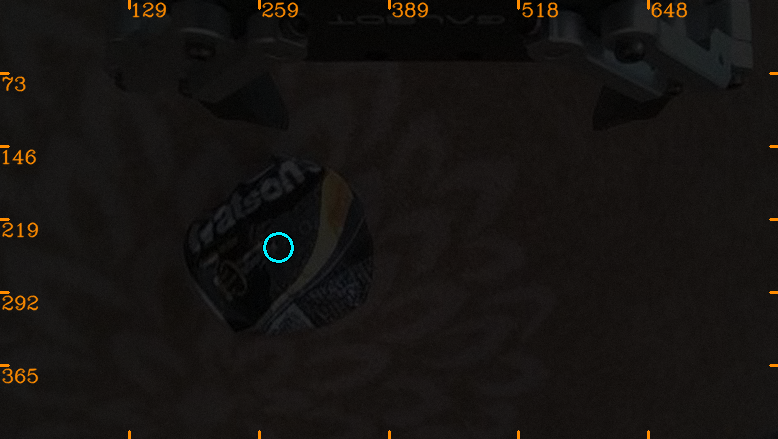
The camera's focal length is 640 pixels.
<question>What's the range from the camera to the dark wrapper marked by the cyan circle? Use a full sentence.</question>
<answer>From where the picture was taken, the dark wrapper marked by the cyan circle is about 0.321 m away.</answer>
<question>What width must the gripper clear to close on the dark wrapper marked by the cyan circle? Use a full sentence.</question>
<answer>The width across the dark wrapper marked by the cyan circle works out to 0.094 m.</answer>
